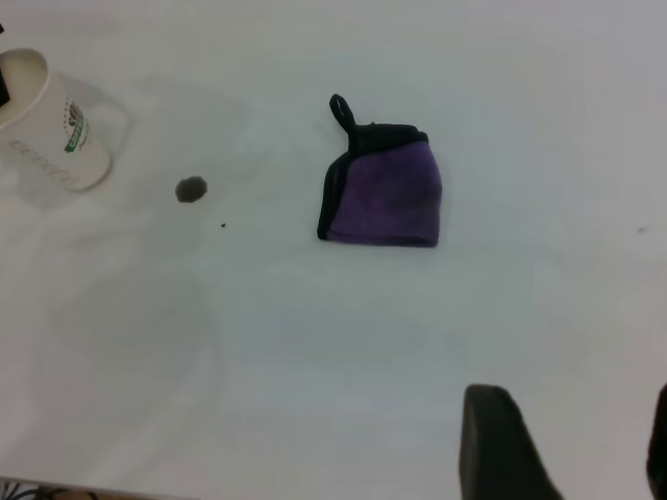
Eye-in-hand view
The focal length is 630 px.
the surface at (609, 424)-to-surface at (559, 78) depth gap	18.3 centimeters
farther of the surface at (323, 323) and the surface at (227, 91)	the surface at (227, 91)
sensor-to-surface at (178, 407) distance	50.0 centimeters
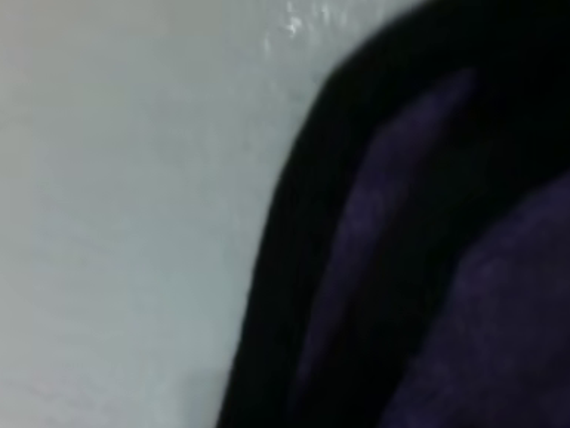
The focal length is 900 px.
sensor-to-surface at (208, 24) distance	11.7 centimeters
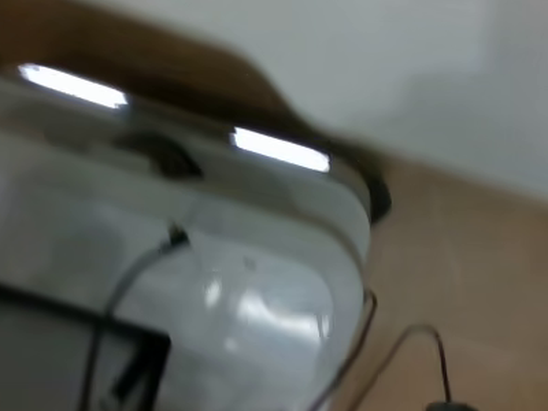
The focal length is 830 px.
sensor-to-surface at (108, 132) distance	90.3 centimeters
